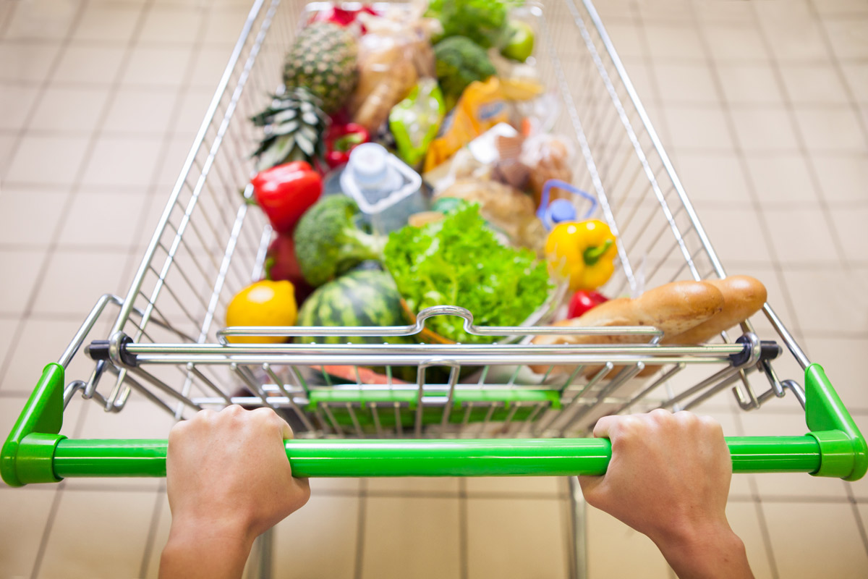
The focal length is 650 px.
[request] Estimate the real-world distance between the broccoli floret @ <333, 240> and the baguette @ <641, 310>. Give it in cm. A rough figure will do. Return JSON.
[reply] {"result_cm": 33}
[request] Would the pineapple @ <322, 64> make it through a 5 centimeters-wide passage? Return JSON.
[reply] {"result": false}
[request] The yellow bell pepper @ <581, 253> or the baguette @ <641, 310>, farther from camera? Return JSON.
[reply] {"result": "yellow bell pepper"}
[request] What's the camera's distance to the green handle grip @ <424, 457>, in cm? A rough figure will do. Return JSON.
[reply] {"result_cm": 44}
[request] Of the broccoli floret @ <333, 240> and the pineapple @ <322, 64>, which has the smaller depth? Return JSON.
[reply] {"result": "broccoli floret"}
